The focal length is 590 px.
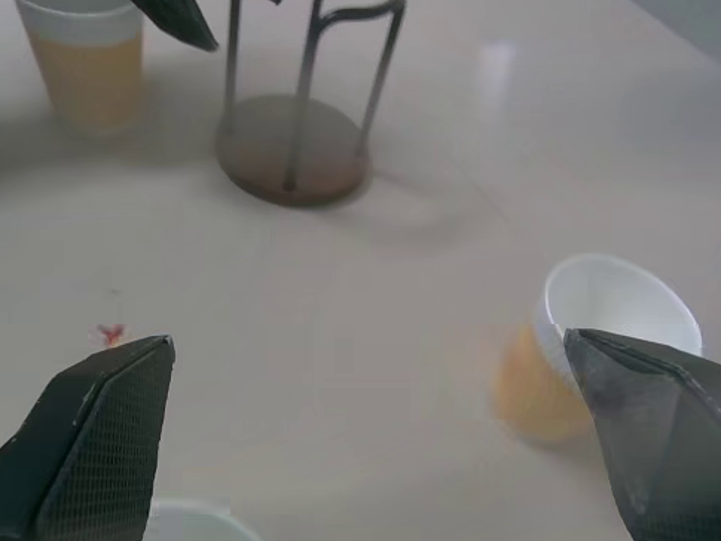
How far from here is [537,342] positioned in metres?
0.27

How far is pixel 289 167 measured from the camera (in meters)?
0.39

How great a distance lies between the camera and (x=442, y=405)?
312mm

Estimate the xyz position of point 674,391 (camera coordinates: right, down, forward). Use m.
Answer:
(0.039, 0.015, 0.076)

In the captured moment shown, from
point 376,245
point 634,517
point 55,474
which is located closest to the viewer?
point 55,474

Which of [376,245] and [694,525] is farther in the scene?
[376,245]

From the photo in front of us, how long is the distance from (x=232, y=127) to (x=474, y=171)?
0.586 feet

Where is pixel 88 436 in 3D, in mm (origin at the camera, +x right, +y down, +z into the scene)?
(-31, 19, 64)

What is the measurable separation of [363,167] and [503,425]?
197 millimetres

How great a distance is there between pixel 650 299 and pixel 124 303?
0.26 metres

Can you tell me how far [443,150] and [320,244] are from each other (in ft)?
0.47

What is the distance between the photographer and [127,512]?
73 mm

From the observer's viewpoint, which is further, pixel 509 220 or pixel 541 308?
pixel 509 220

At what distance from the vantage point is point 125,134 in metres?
0.38

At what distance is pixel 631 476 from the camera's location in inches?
3.34

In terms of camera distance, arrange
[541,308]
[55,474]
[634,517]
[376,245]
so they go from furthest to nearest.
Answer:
1. [376,245]
2. [541,308]
3. [634,517]
4. [55,474]

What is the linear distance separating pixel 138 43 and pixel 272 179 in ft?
0.37

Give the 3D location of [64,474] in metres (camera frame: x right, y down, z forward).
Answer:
(-0.031, 0.022, 0.059)

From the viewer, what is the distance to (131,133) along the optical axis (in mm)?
379

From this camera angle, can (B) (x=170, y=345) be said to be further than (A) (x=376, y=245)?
No

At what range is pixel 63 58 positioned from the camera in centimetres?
32.4

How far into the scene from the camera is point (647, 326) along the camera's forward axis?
0.903ft

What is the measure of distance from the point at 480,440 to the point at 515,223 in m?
0.17
